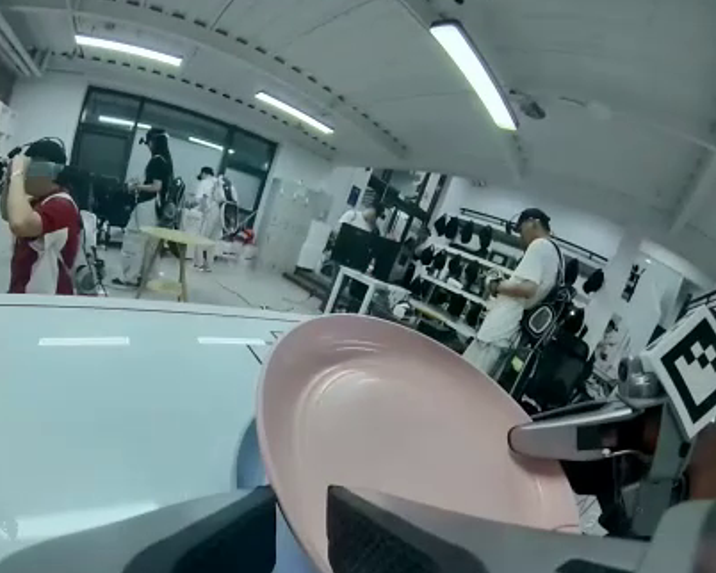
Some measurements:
nearer of the spot at <469, 443> and the spot at <508, 178>: The spot at <469, 443>.
nearer the camera, the spot at <225, 435> or the spot at <373, 248>: The spot at <225, 435>.
depth margin the spot at <533, 282> over the spot at <412, 392>: 1.40 metres.
point-to-point distance the spot at <225, 435>–the spot at <412, 392>: 0.18 metres.
the spot at <481, 260> distance to camera: 3.15 metres.
